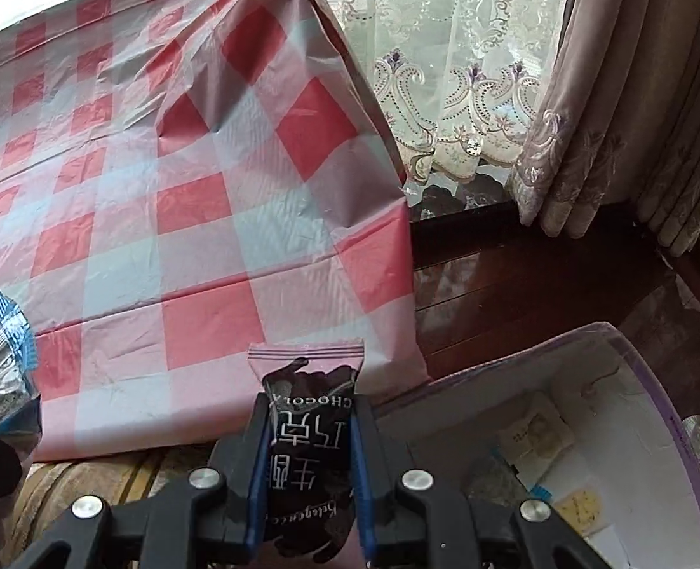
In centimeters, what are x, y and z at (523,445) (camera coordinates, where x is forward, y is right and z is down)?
(29.4, 15.3, 13.5)

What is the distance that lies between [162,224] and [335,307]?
144mm

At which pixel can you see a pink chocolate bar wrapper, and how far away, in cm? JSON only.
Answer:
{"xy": [308, 457], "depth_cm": 10.0}

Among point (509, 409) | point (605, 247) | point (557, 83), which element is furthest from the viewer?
point (605, 247)

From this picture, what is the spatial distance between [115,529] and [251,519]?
0.030 metres

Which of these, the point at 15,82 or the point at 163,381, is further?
the point at 15,82

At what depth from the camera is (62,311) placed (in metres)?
0.207

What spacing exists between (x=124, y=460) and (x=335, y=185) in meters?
0.209

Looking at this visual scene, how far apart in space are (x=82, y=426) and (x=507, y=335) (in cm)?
102.4

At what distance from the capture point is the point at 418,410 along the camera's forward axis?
0.239m

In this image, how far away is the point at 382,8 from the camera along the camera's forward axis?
0.689 metres

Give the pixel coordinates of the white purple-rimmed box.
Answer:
(645,482)

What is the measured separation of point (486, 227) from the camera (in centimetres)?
114.7

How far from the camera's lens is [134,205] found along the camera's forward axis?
27.2 cm

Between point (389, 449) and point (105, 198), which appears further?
point (105, 198)

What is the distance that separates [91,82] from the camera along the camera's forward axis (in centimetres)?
37.6

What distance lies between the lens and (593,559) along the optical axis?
1.93 inches

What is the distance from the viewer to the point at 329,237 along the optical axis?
0.818 ft

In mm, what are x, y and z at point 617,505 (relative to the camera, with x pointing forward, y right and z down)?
(256, 255, 197)
